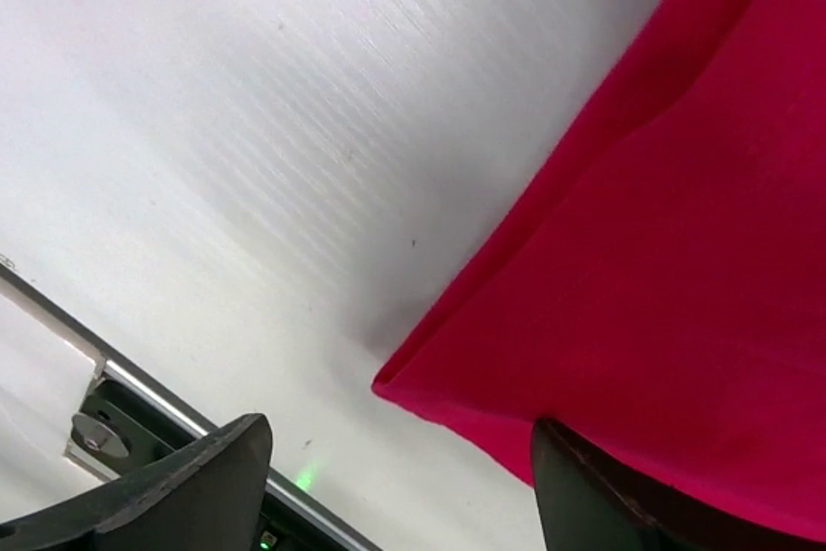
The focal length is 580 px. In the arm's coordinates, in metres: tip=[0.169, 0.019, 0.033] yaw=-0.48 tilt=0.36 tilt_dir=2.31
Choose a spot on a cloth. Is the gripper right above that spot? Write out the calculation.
Cloth: pixel (684, 294)
Spot straight below the gripper: (425, 374)
Offset right in the picture ≈ 0.056 m
Offset up in the picture ≈ 0.044 m
Picture right, in the arm's axes = (cos(yaw), sin(yaw)) = (cos(-0.48), sin(-0.48)) = (0.887, -0.462)
Picture up, in the arm's axes = (-sin(yaw), cos(yaw)) = (0.462, 0.887)
Move = offset right × picture right + offset up × picture up = 0.056 × (0.887, -0.462) + 0.044 × (0.462, 0.887) = (0.070, 0.013) m
Target = tip + move = (0.169, 0.019) + (0.070, 0.013) = (0.239, 0.032) m
Length of the move = √(0.070² + 0.013²) = 0.071 m
Lined up (within 0.02 m)? 0.071 ≥ 0.02, so no
